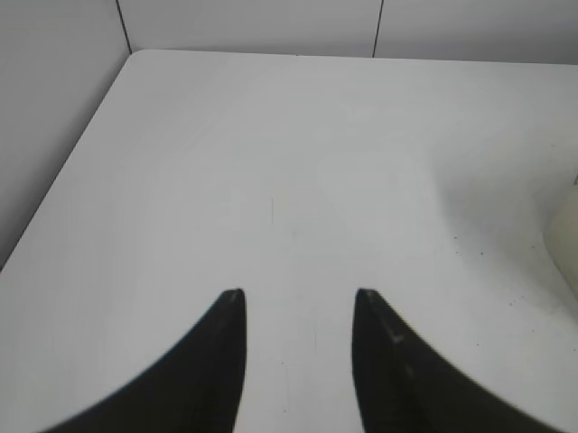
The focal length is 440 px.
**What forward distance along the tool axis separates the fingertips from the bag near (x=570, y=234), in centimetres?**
around 26.8 centimetres

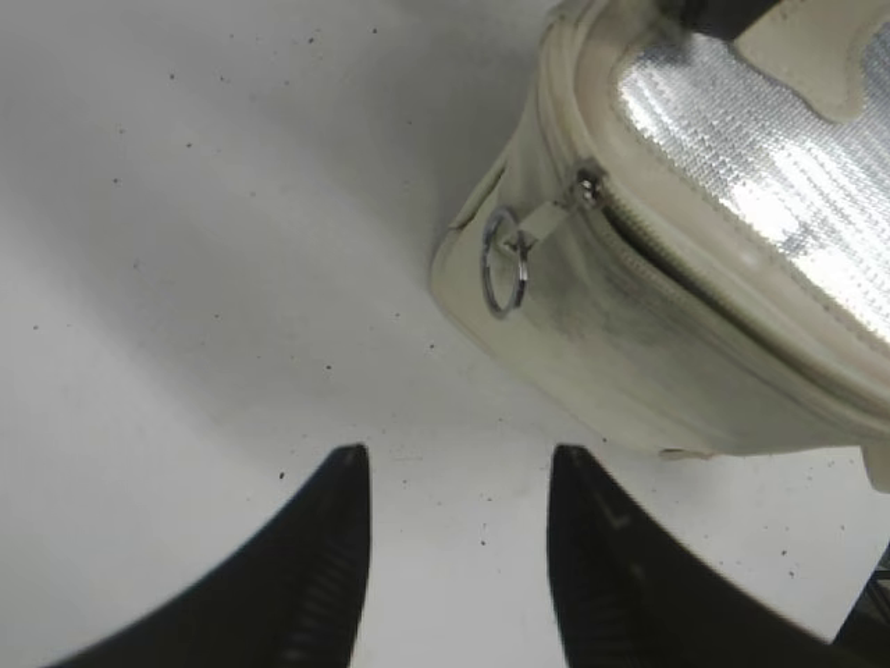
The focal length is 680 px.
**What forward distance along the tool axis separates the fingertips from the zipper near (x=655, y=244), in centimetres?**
around 4.5 centimetres

